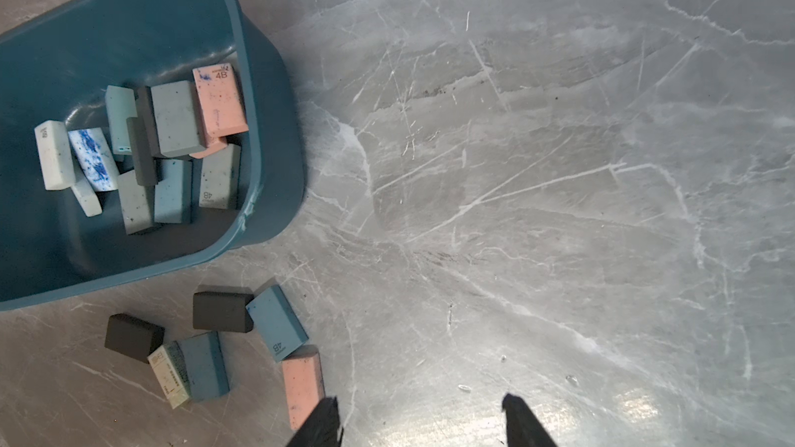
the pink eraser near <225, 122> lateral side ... left
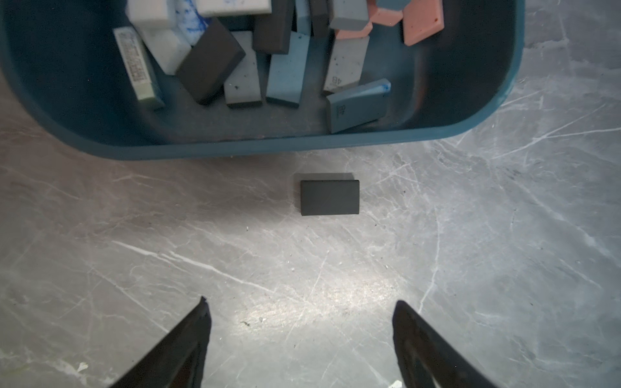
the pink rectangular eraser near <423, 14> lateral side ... right
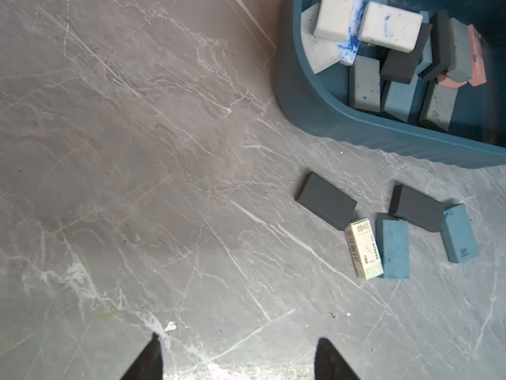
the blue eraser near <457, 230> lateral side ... right
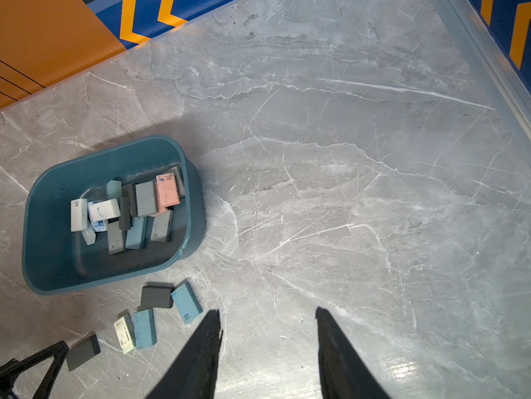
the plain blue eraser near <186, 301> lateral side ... left
